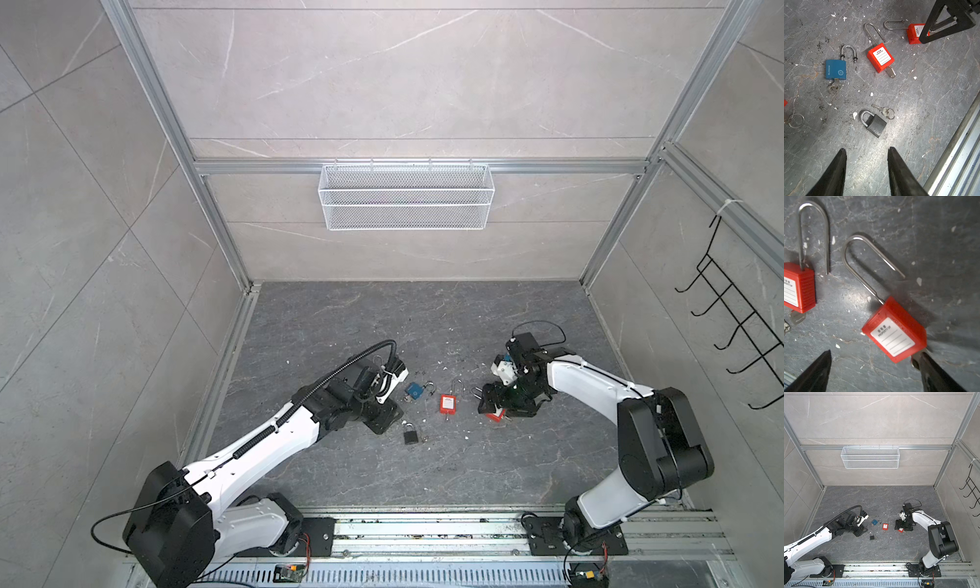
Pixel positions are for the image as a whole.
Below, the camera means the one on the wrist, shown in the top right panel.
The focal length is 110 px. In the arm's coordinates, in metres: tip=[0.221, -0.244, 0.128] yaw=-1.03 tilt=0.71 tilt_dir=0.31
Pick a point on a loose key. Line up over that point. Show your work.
Loose key: at (883, 110)
Going straight down, the gripper lands at: (853, 136)
Offset right in the image ≈ 0.059 m
Offset up in the image ≈ 0.046 m
Image right, in the arm's axes = (cos(yaw), sin(yaw)) = (cos(-1.03), sin(-1.03)) = (0.515, -0.857)
Image up, in the arm's axes = (-sin(yaw), cos(yaw)) = (0.857, 0.515)
Move = offset right × image right + offset up × image up = 0.059 × (0.515, -0.857) + 0.046 × (0.857, 0.515) = (0.070, -0.027) m
Target = tip + move = (0.221, -0.244) + (0.070, -0.027) = (0.291, -0.271) m
Distance to move = √(0.070² + (-0.027)²) = 0.075 m
Lined up before the move (within 0.02 m)? 0.075 ≥ 0.02, so no
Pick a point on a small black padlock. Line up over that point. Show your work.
Small black padlock: at (876, 123)
Going straight down, the gripper lands at: (853, 136)
Offset right in the image ≈ 0.040 m
Offset up in the image ≈ 0.022 m
Image right, in the arm's axes = (cos(yaw), sin(yaw)) = (cos(-1.03), sin(-1.03)) = (0.515, -0.857)
Image up, in the arm's axes = (-sin(yaw), cos(yaw)) = (0.857, 0.515)
Move = offset right × image right + offset up × image up = 0.040 × (0.515, -0.857) + 0.022 × (0.857, 0.515) = (0.039, -0.023) m
Target = tip + move = (0.221, -0.244) + (0.039, -0.023) = (0.260, -0.267) m
Distance to move = √(0.039² + (-0.023)²) = 0.045 m
Lined up before the move (within 0.02 m)? 0.045 ≥ 0.02, so no
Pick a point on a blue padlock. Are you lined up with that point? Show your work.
Blue padlock: at (836, 69)
Going straight down, the gripper lands at: (853, 136)
Offset right in the image ≈ -0.037 m
Offset up in the image ≈ 0.115 m
Image right, in the arm's axes = (cos(yaw), sin(yaw)) = (cos(-1.03), sin(-1.03)) = (0.515, -0.857)
Image up, in the arm's axes = (-sin(yaw), cos(yaw)) = (0.857, 0.515)
Move = offset right × image right + offset up × image up = -0.037 × (0.515, -0.857) + 0.115 × (0.857, 0.515) = (0.080, 0.091) m
Target = tip + move = (0.221, -0.244) + (0.080, 0.091) = (0.301, -0.153) m
Distance to move = √(0.080² + 0.091²) = 0.121 m
Lined up (within 0.02 m)? 0.121 ≥ 0.02, so no
